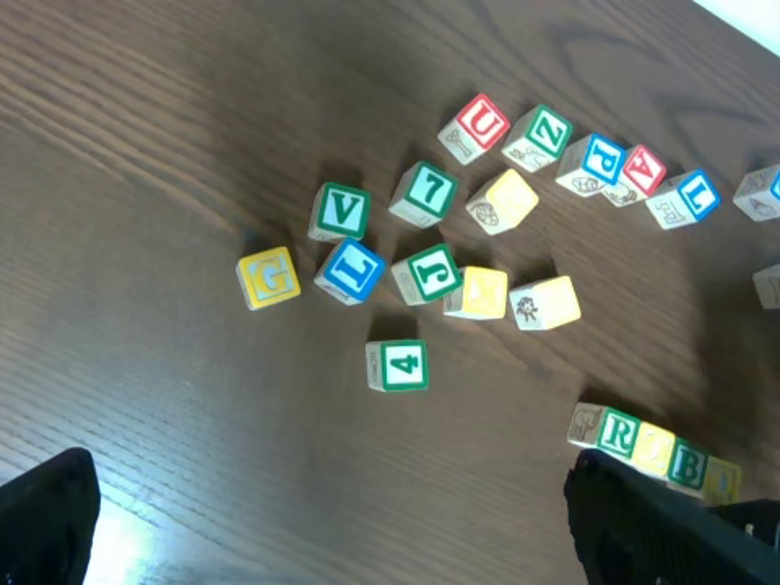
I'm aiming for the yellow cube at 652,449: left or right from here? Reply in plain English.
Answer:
Hmm, right.
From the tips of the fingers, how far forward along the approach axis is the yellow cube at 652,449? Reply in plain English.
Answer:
About 20.5 centimeters along the axis.
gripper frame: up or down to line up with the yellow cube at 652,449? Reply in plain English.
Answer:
It's down.
